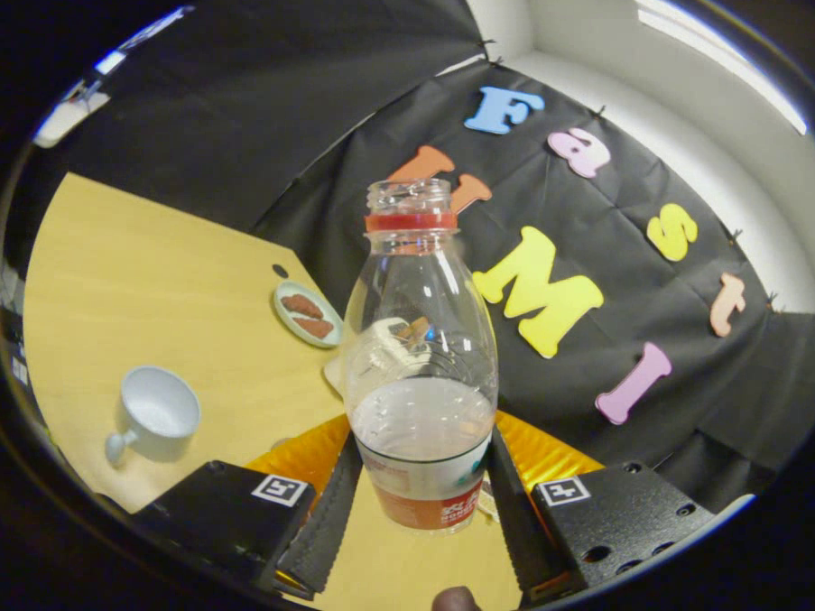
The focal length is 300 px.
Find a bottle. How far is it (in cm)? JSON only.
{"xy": [421, 370], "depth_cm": 9.2}
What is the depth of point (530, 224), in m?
0.87
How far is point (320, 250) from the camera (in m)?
0.96
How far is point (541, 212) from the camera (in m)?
0.87
